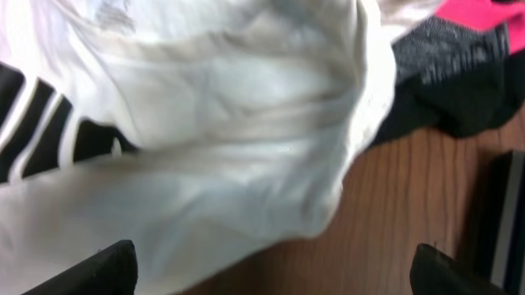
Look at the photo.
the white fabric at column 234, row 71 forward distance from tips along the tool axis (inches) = 3.0
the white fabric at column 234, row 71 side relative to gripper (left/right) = left
